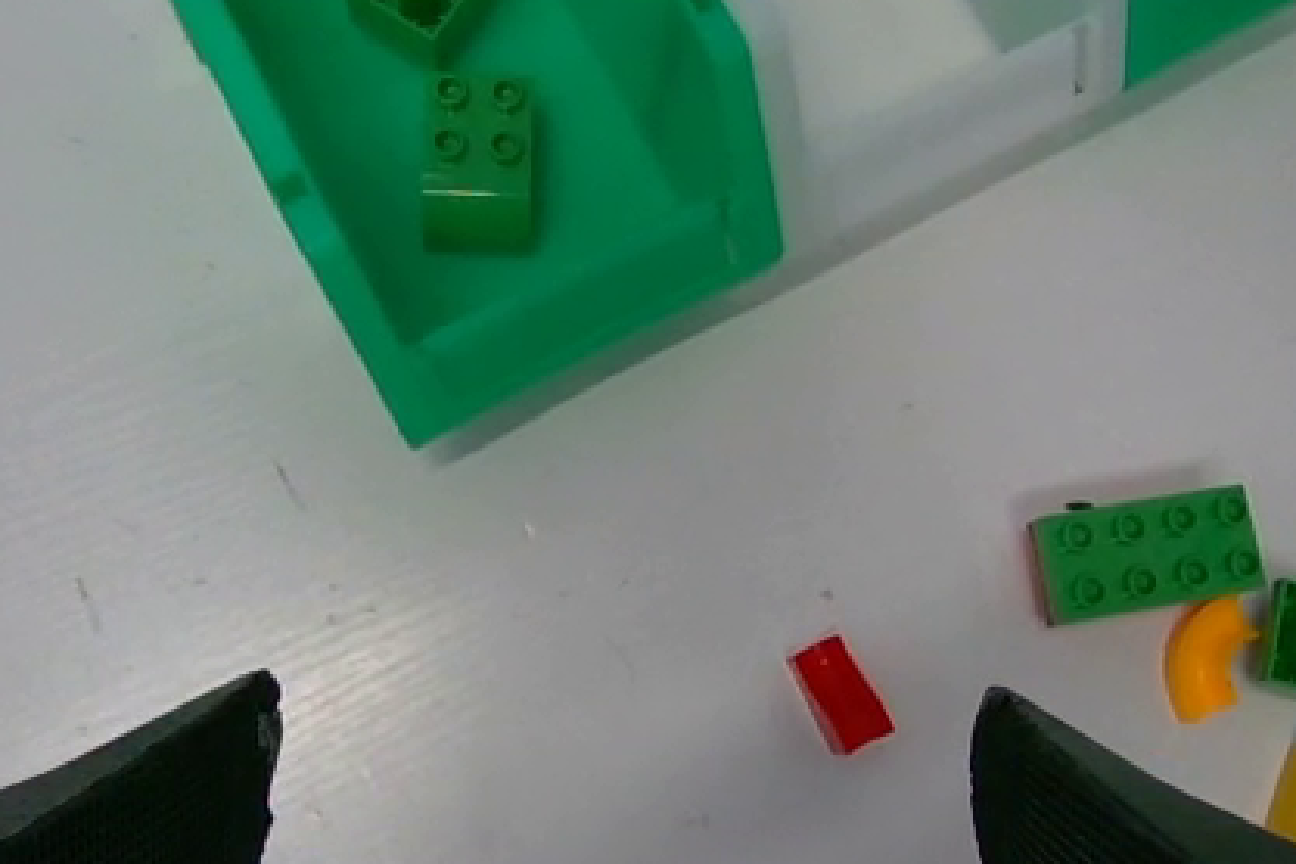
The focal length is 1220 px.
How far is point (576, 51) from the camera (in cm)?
37.6
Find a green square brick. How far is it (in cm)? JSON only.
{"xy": [480, 113], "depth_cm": 35.0}
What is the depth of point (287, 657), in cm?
34.6
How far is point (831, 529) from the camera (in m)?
0.369
